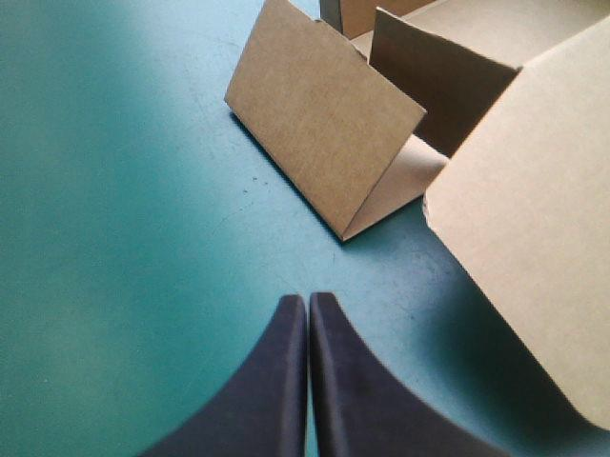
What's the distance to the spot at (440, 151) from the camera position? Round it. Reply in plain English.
Depth: 34 centimetres.

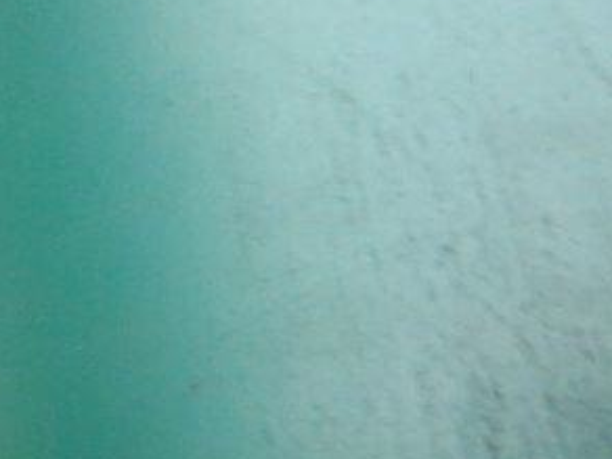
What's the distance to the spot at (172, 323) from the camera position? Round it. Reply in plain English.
Depth: 40 centimetres.

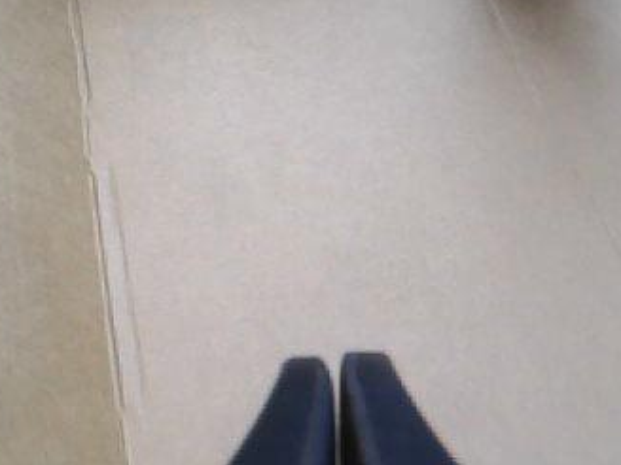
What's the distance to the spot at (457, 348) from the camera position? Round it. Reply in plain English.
Depth: 31 centimetres.

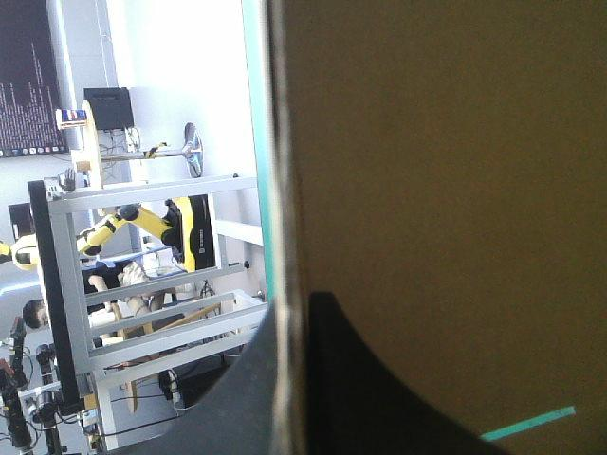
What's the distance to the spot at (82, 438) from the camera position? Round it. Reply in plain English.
Depth: 200 centimetres.

